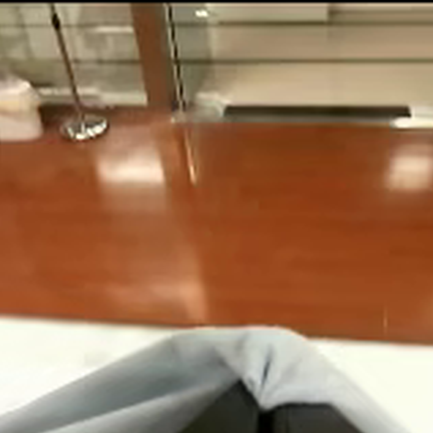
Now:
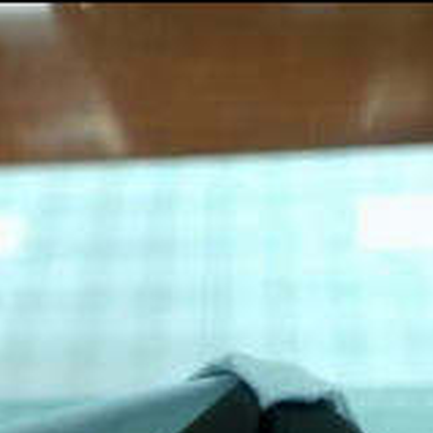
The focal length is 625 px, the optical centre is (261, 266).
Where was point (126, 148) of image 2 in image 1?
[209, 317]
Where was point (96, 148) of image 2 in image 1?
[182, 314]
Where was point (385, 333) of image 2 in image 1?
out of view
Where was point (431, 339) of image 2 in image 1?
out of view
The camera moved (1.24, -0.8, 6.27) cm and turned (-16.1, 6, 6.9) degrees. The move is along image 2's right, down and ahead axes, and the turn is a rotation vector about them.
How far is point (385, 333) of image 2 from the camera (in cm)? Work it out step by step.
Match in image 1: out of view, so can't triangulate
Depth by eye ≈ 71.8 cm
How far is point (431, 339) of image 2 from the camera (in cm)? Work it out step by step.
Match in image 1: out of view, so can't triangulate
Depth by eye ≈ 71.0 cm
